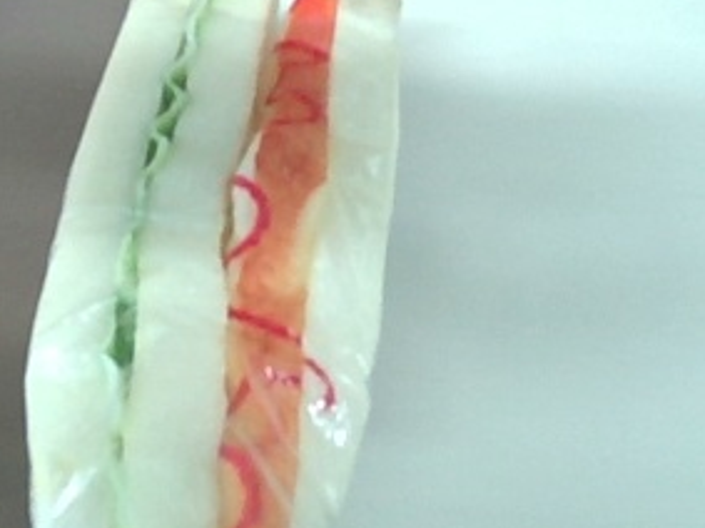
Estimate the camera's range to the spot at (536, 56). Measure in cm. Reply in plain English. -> That's 26.9 cm.
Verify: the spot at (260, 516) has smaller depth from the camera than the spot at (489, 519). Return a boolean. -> true
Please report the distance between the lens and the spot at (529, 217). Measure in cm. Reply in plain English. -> About 28.5 cm from the camera.
